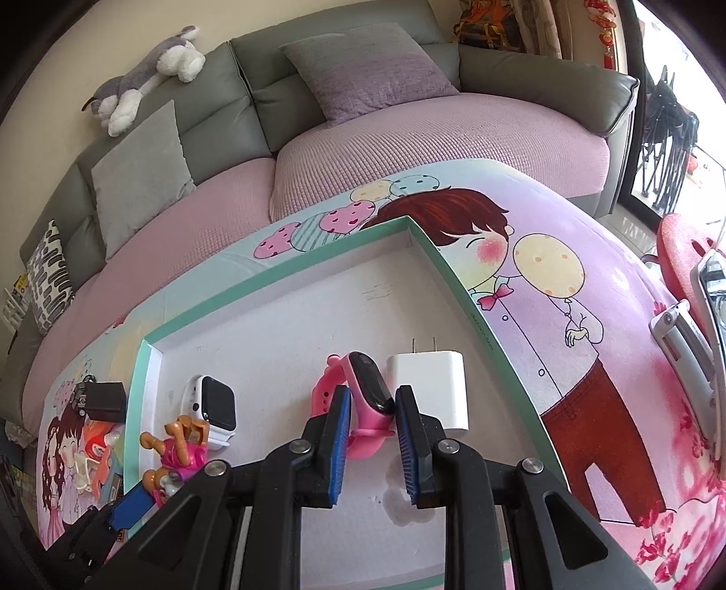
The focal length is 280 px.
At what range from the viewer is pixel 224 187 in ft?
1.811

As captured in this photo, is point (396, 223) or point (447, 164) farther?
point (447, 164)

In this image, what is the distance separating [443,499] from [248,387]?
0.169 metres

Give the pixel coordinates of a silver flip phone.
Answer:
(681, 349)

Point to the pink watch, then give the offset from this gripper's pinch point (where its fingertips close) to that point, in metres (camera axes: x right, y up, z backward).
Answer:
(367, 400), offset (-0.001, 0.004, 0.017)

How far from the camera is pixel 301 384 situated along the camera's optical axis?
0.183 metres

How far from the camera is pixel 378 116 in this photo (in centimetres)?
54.0

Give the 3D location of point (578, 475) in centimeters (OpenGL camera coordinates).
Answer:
(11.1, -8.2, -9.9)

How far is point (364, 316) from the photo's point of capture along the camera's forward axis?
0.202 meters

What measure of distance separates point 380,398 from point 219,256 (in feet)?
1.028

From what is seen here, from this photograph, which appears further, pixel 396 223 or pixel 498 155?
pixel 498 155

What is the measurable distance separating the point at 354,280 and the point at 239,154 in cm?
79.2

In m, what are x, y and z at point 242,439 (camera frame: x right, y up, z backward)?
(-0.087, -0.083, -0.168)

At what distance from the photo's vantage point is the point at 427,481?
6.8 cm

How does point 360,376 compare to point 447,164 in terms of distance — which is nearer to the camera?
point 360,376

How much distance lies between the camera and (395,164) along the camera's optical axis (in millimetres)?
375

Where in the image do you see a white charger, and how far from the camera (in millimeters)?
[431,390], 132 millimeters

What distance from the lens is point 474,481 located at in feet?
0.198

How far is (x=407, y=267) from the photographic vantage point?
8.58 inches

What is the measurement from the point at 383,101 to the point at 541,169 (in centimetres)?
45.5
